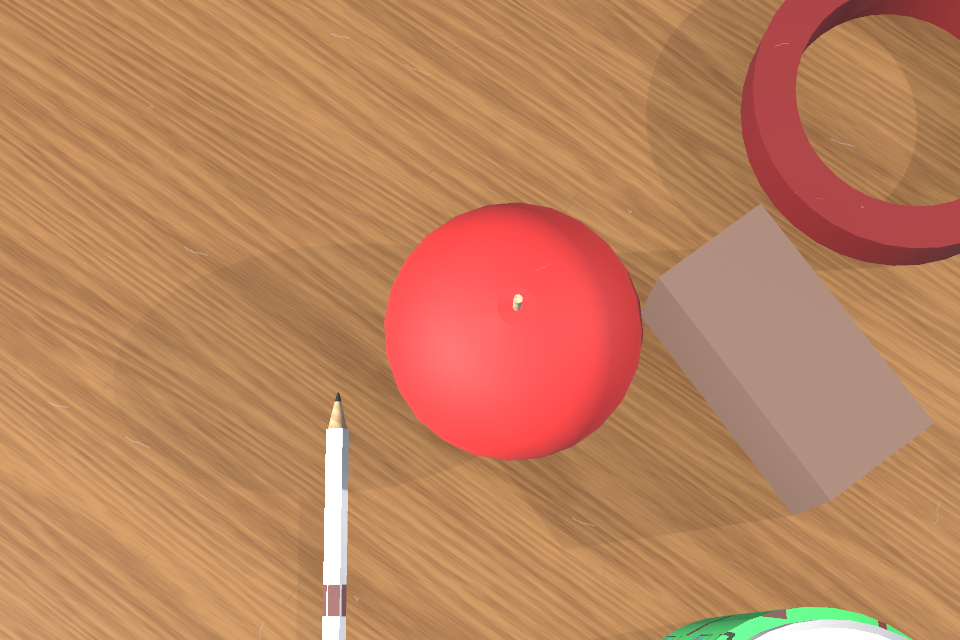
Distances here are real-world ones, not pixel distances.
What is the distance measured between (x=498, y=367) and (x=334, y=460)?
0.276 ft

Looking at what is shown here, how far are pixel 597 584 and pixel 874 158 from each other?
0.173 metres

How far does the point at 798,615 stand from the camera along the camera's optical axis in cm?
38.4

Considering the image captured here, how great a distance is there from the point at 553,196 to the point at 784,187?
0.077m

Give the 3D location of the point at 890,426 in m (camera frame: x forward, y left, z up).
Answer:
(0.465, -0.121, -0.031)

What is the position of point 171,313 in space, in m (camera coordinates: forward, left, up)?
(0.525, 0.103, 0.002)

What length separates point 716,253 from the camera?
475 millimetres

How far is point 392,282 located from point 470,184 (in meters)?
0.043

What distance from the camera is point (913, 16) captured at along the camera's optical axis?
0.547m

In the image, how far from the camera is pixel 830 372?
1.535 feet

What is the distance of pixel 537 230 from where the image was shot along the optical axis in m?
0.463

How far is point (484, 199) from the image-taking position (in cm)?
53.4

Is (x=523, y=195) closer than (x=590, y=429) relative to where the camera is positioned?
No

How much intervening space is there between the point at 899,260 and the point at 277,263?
0.679 feet

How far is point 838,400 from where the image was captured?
466 mm

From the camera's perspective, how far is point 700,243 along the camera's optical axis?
0.531 m

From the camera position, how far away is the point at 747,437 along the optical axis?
1.645ft

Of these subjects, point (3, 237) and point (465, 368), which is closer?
point (465, 368)

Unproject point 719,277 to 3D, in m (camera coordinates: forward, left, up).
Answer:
(0.474, -0.072, 0.013)

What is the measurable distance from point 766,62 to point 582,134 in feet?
0.217

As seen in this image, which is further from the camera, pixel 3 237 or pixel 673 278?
pixel 3 237
